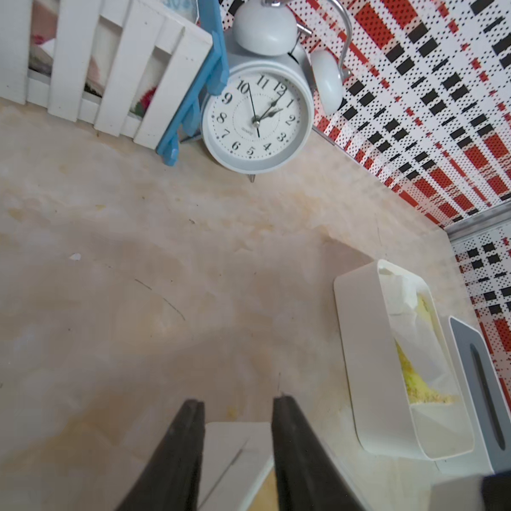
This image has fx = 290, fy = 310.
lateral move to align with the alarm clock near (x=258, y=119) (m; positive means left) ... -0.02
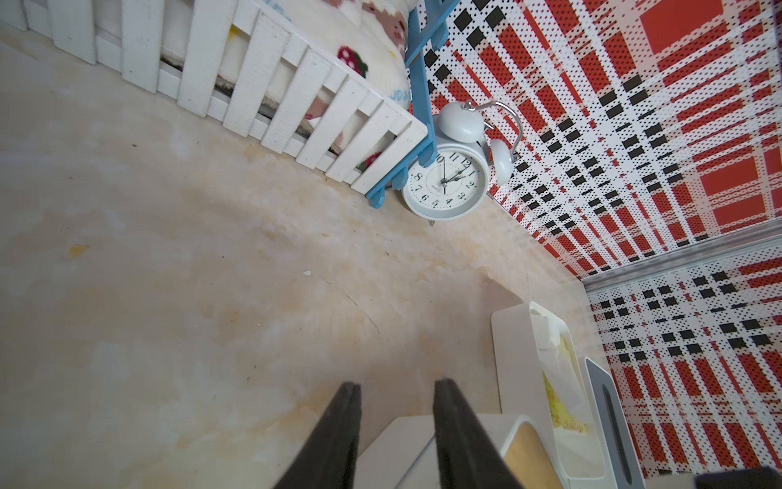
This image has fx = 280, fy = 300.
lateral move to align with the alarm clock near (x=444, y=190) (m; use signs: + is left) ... -0.06
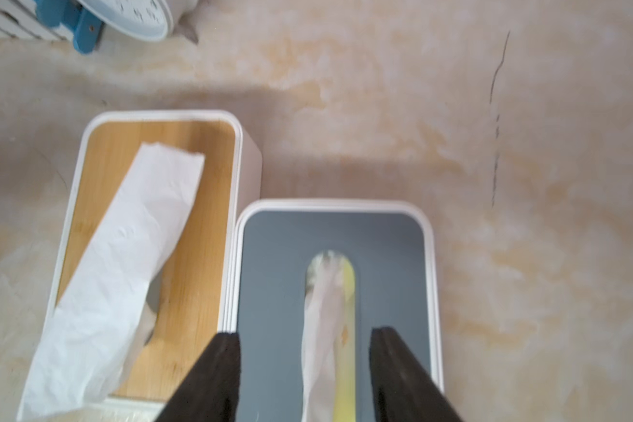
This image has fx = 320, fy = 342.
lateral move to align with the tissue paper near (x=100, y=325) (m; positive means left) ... 0.10
